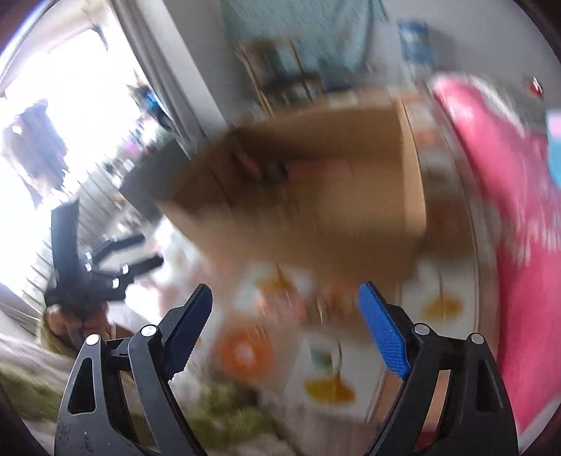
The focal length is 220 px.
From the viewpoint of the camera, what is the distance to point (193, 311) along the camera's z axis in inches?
3.38

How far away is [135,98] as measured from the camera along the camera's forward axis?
161.0 centimetres

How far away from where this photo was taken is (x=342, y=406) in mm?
149

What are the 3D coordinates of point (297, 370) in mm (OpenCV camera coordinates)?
(11, 140, 186)

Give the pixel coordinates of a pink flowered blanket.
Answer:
(508, 210)

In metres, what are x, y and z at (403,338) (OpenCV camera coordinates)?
(0.044, 0.040, 0.066)

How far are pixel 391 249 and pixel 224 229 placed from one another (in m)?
0.16

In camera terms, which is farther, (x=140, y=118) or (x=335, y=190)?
(x=140, y=118)

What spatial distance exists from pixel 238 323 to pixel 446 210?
30.2 cm

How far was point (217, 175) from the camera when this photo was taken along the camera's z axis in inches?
12.88

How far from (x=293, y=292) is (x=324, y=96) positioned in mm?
1359

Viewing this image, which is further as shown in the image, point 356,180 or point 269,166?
point 269,166

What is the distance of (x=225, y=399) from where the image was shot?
0.18 meters

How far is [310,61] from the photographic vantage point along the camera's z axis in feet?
4.71

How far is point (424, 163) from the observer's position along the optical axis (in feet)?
0.95

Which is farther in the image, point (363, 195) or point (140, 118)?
point (140, 118)

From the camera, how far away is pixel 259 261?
262mm

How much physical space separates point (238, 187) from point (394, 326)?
351mm

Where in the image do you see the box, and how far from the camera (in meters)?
[316,210], 0.307 meters
